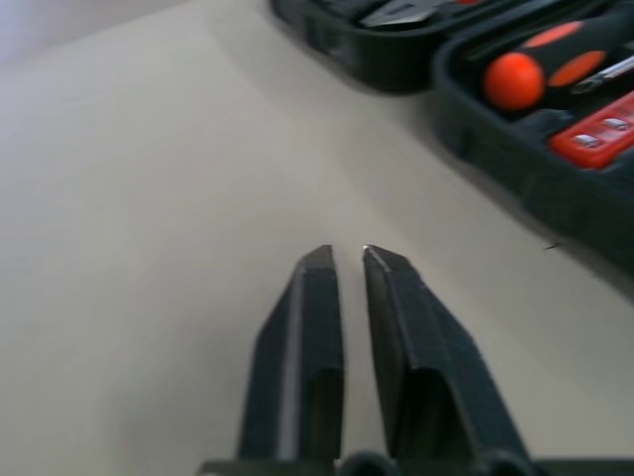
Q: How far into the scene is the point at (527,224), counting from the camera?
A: 13.1 cm
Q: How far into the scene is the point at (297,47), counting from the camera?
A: 20.9 cm
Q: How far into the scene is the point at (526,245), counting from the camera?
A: 12.7 cm
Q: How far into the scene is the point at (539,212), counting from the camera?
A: 12.5 cm
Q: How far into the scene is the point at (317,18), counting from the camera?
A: 17.7 cm
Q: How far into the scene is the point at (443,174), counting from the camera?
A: 14.8 cm
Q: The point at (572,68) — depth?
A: 14.2 cm
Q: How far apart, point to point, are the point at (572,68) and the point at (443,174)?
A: 6.0 cm
